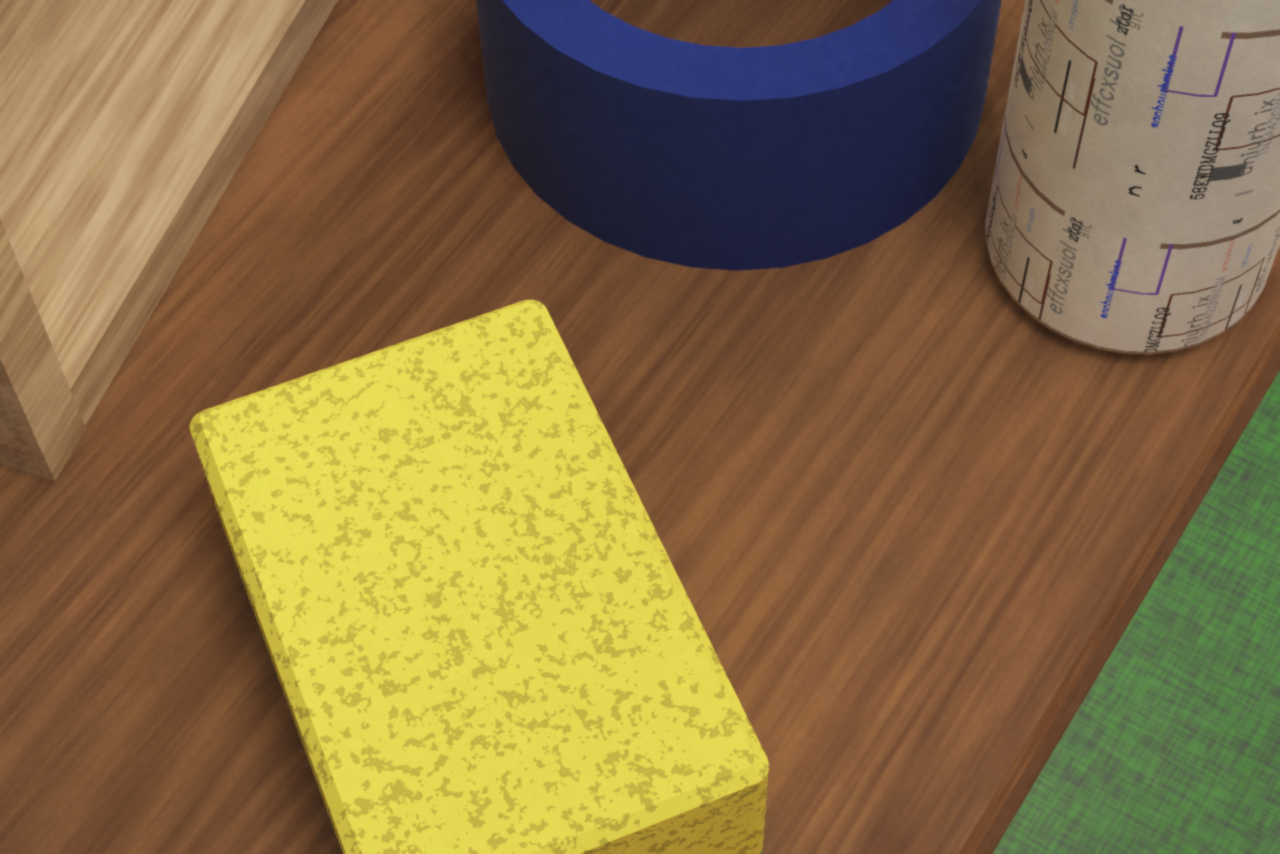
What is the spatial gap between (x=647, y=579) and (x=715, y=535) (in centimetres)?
5.1

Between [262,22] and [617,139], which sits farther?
[262,22]

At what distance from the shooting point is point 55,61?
17.25 inches

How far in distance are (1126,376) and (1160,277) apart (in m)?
0.03

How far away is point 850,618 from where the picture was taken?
38.2 centimetres

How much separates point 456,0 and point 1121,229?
156mm

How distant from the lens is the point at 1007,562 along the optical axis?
0.39 metres

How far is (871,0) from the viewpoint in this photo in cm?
46.1

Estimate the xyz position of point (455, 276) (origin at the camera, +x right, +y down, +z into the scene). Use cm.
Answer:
(-3.5, -2.8, 42.4)

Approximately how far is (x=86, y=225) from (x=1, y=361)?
0.180 ft

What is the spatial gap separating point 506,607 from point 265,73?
147 mm

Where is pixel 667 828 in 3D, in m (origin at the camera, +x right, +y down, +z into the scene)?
(0.004, 0.058, 0.326)

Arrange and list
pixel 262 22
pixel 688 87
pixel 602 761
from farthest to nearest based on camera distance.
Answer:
pixel 262 22, pixel 688 87, pixel 602 761

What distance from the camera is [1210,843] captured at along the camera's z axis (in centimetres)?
126.9

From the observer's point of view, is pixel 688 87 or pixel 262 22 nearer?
pixel 688 87

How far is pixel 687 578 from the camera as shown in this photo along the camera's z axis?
38.7 centimetres

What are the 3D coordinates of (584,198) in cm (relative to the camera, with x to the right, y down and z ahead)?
(-1.0, -4.3, 42.1)

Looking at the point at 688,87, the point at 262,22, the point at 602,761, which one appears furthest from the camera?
the point at 262,22

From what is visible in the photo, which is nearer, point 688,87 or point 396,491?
point 396,491

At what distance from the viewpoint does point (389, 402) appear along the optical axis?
36.1cm

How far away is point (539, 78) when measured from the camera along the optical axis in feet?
1.32

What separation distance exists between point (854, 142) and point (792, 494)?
0.209ft

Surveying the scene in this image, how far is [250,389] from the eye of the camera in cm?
41.0
